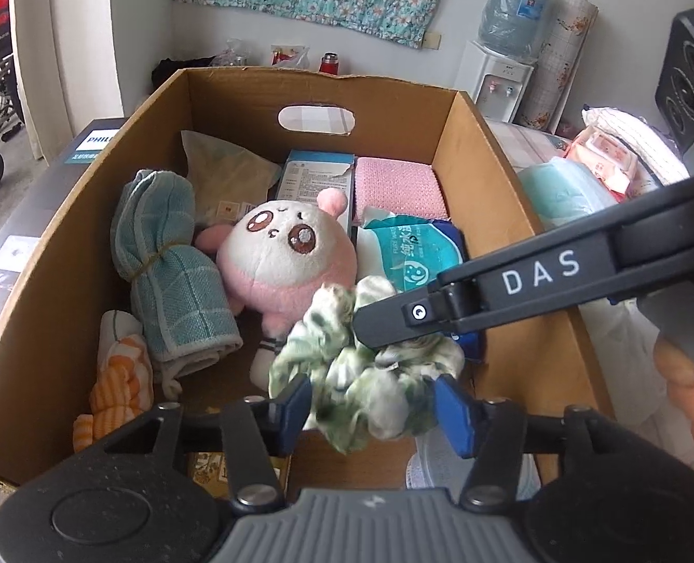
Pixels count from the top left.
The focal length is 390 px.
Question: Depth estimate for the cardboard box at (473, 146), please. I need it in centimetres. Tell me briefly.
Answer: About 30.7 centimeters from the camera.

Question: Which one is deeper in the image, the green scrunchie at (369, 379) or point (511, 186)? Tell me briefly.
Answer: It would be point (511, 186).

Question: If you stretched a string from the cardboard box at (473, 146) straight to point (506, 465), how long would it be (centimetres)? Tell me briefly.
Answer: Around 29.5 centimeters.

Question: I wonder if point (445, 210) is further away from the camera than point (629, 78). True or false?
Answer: False.

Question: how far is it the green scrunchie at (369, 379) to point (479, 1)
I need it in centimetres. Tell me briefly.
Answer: It comes to 197.7 centimeters.

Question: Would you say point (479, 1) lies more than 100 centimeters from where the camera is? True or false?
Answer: True.

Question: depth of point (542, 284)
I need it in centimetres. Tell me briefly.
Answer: Approximately 9.6 centimeters.

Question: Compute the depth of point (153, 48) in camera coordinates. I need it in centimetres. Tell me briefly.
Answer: The depth is 133.3 centimeters.

